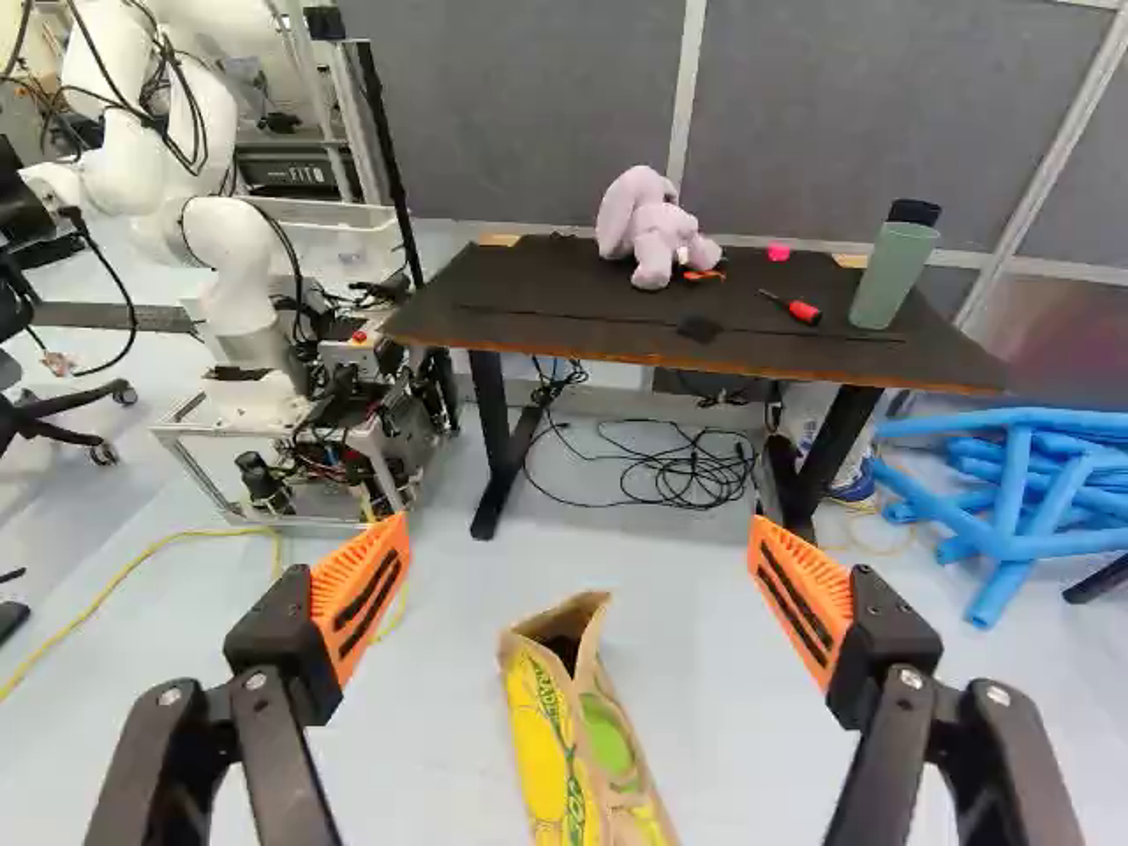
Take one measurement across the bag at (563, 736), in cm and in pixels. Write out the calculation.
Physical span: about 20.6 cm
Endpoints: (515, 750), (627, 719)
Span in the image = sqrt((627 - 515)^2 + (750 - 719)^2) = 116 px
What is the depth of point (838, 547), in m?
1.174
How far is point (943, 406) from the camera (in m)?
1.346
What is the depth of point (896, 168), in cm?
102.1
